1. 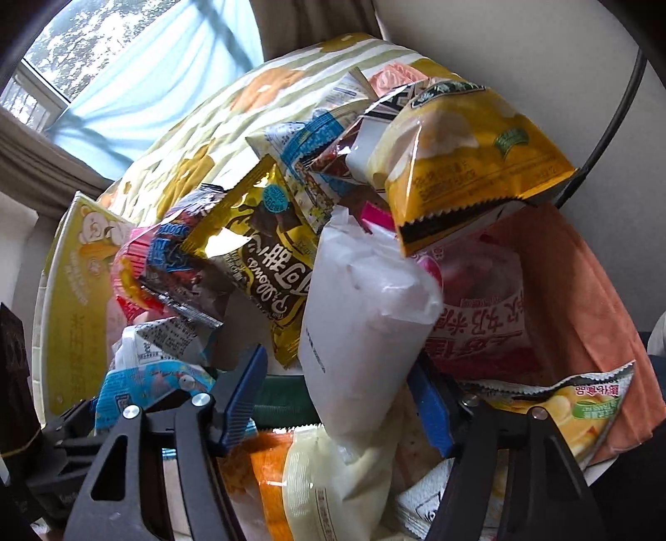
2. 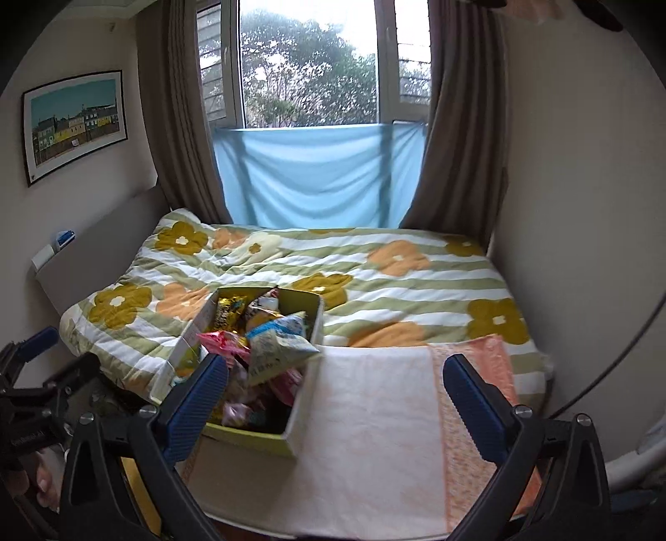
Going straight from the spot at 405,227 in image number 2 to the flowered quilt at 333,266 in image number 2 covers 59 centimetres.
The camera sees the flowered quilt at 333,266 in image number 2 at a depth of 114 centimetres.
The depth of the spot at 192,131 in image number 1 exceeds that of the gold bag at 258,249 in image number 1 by 60 centimetres.
